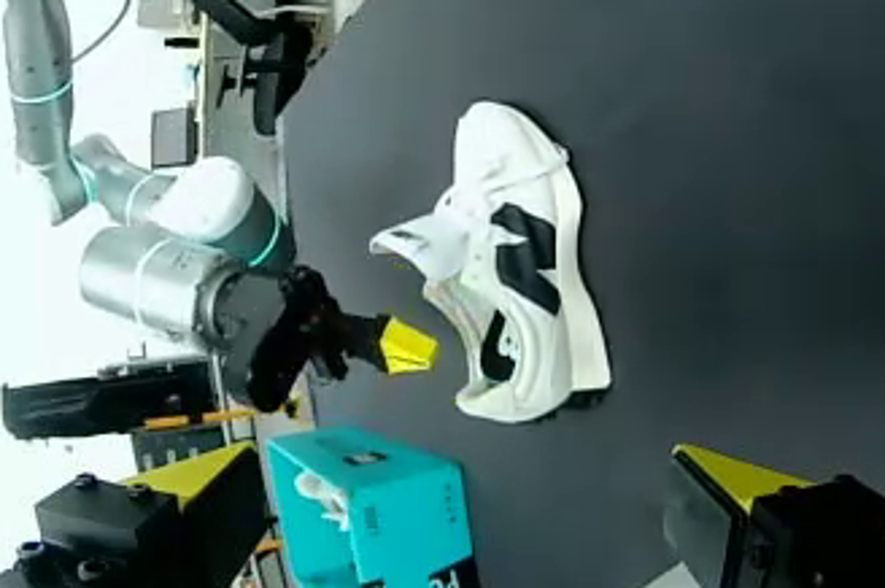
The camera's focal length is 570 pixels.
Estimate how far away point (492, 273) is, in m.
0.445
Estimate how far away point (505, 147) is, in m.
0.479
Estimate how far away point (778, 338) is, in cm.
33.3
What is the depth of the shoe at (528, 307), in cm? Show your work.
Real size ~ 21.2 cm
Edge pixels: (454, 174), (574, 391)
Size in pixels = sqrt((574 - 454)**2 + (391 - 174)**2) = 248 px
Distance = focal length * real size / size in pixels = 570 * 21.2 / 248 = 48.7 cm
